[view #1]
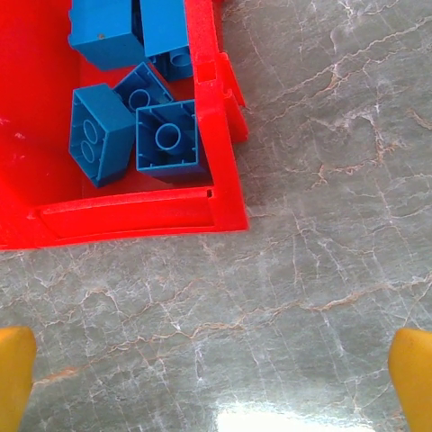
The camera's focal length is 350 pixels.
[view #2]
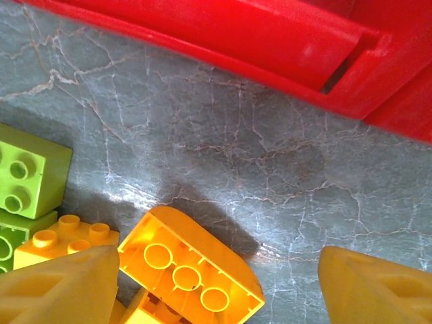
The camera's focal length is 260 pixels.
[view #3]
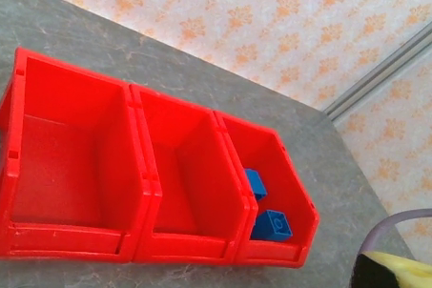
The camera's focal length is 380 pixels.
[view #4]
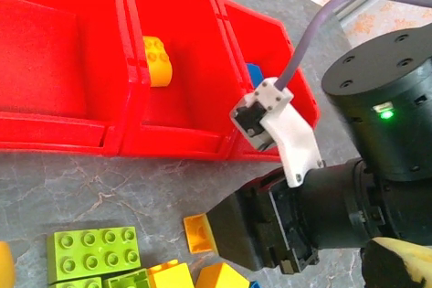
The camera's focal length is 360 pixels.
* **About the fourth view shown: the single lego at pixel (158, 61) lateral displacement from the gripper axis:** 3.0cm left.
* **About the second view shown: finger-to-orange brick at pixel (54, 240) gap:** 7.5cm.
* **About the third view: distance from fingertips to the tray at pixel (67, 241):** 22.0cm.
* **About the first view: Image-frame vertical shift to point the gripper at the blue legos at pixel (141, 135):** Up.
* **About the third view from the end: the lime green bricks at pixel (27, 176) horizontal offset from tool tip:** 8.1cm left.
